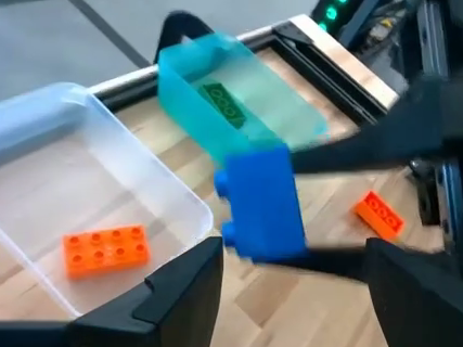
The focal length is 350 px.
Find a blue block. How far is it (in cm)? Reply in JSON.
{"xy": [255, 181], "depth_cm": 14.1}
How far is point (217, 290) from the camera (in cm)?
9.5
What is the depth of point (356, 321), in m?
0.38
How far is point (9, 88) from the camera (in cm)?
127.6
